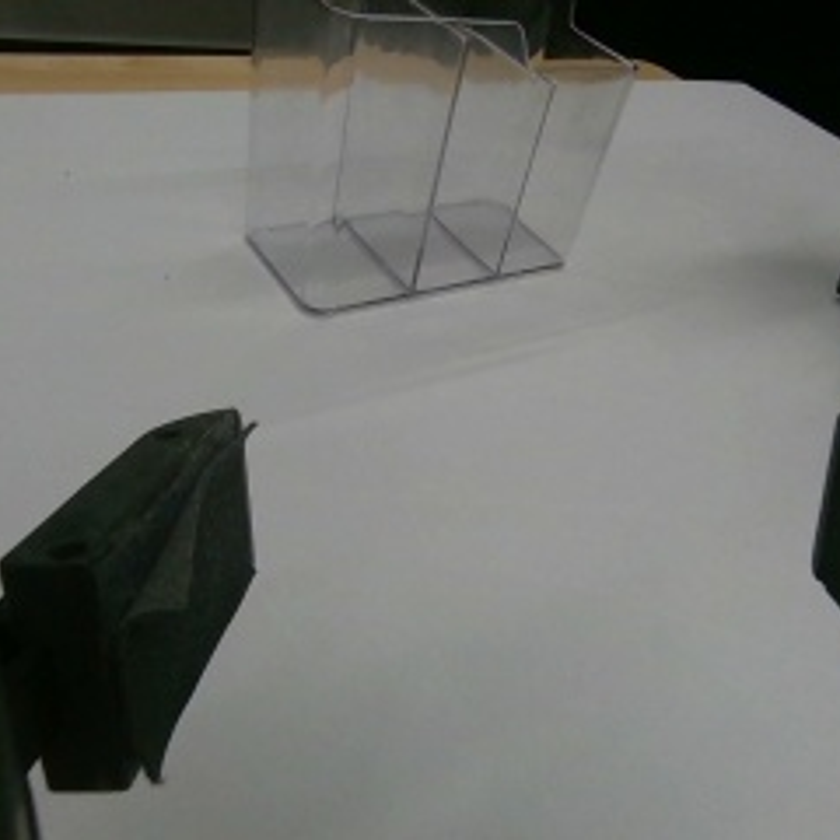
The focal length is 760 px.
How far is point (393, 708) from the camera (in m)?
0.167
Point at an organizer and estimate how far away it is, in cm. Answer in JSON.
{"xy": [439, 103], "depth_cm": 23.3}
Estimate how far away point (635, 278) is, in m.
0.341
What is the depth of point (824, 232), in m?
0.437
